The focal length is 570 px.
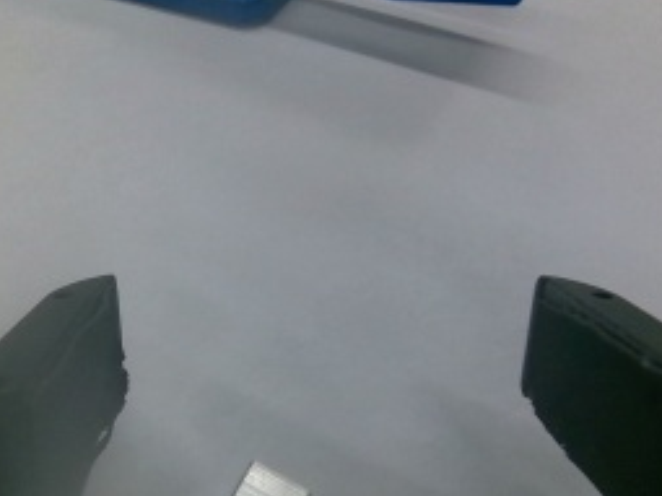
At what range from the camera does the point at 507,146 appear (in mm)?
173

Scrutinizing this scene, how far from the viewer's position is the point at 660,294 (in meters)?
0.144

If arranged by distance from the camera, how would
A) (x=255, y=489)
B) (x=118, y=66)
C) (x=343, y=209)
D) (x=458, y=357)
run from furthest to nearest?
(x=118, y=66) → (x=343, y=209) → (x=458, y=357) → (x=255, y=489)

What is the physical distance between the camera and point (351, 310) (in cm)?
13.6

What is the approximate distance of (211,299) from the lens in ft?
0.445

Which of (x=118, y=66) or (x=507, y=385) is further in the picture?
(x=118, y=66)

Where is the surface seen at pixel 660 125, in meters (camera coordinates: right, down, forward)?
(0.098, -0.036, 0.181)

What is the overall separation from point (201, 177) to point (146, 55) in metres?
0.063

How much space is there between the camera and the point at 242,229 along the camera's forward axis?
5.88 inches

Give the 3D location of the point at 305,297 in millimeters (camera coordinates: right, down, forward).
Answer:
(-7, 12, 138)

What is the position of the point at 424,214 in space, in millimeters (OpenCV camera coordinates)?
(25, -9, 156)

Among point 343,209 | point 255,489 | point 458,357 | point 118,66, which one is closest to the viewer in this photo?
point 255,489

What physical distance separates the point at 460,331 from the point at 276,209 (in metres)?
0.058

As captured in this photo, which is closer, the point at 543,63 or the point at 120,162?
the point at 120,162

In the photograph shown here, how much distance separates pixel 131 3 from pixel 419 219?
0.144 metres

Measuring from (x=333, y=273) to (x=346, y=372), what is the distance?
2.7 cm

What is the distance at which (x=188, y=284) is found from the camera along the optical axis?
138 millimetres

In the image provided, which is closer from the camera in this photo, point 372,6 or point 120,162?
point 120,162

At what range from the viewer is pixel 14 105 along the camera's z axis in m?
0.175

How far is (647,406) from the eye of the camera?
0.073m

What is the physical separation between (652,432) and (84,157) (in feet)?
0.503

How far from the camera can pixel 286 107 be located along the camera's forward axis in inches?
7.07

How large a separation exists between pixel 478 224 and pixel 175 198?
0.082 m
